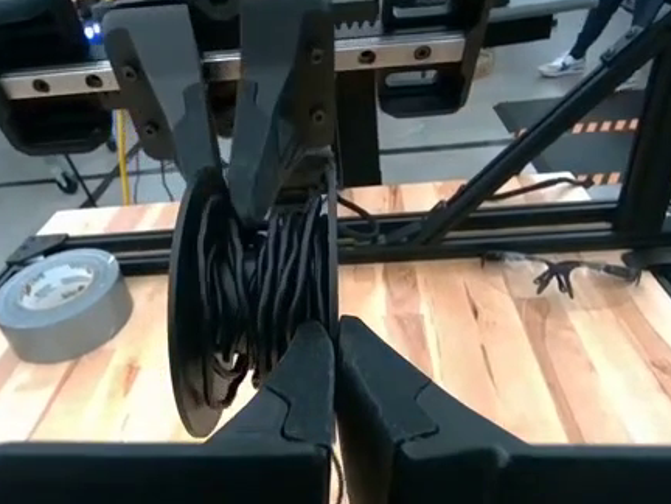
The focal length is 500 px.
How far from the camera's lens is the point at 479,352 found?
1.525 ft

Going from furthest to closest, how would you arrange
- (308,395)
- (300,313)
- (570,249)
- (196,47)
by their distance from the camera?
(570,249) → (196,47) → (300,313) → (308,395)

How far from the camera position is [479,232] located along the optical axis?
23.81 inches

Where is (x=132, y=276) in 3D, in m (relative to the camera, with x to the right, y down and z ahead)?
(-0.249, 0.030, 0.597)

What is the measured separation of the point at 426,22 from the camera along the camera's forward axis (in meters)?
0.19

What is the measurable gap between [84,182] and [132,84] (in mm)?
2715

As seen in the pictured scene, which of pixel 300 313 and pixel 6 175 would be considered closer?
pixel 300 313

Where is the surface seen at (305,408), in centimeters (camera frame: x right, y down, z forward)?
(-0.4, 2.0, 6.5)

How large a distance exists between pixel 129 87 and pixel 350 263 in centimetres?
43.0

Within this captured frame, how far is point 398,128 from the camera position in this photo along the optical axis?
2.83 meters

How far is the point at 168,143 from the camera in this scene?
0.596 feet

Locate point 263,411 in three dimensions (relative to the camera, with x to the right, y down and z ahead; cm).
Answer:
(-0.9, 2.0, 6.4)

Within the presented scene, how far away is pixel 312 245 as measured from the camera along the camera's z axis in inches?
5.11

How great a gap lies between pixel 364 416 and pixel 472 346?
1.359ft

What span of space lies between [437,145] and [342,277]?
2.16 metres

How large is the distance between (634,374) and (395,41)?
37.7cm

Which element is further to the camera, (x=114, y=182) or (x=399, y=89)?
(x=114, y=182)

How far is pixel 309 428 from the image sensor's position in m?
0.06

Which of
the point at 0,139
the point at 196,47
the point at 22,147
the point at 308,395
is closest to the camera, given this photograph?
the point at 308,395

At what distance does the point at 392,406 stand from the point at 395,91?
0.17m

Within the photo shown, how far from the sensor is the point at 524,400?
419 millimetres

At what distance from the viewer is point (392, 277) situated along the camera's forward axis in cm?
56.0
